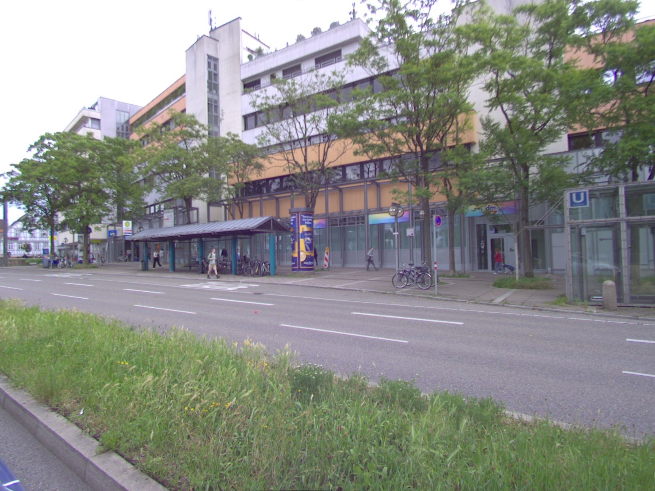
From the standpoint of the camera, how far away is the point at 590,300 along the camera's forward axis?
12582 millimetres

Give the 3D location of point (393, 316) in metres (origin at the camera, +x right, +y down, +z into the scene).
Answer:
(1.74, 1.84, 11.06)

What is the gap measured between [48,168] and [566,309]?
39.4 meters

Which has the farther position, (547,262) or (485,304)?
(547,262)

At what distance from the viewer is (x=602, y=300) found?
569 inches

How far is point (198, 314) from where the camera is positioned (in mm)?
10553

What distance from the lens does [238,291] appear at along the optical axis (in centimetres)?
1882

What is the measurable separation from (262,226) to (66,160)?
24.9 meters

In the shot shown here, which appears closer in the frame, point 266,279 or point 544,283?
point 544,283

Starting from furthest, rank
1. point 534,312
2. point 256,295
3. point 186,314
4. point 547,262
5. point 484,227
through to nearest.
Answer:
point 484,227, point 547,262, point 256,295, point 534,312, point 186,314

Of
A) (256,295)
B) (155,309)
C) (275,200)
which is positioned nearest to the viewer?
(155,309)

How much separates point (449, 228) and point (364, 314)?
14.6m

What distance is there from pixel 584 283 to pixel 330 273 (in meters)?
16.7

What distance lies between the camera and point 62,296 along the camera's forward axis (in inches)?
589

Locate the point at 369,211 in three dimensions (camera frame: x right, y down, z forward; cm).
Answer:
(323, -263, 3246)

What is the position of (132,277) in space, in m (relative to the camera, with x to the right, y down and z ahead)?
(-14.03, 2.25, 28.49)

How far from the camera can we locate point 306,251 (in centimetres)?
2511

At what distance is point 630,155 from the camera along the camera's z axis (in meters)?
13.7

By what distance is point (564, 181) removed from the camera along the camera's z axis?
674 inches

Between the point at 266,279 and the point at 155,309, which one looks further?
the point at 266,279

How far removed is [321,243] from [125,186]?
1943 cm

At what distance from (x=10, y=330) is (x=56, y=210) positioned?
37.3 meters

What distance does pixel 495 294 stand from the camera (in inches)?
623
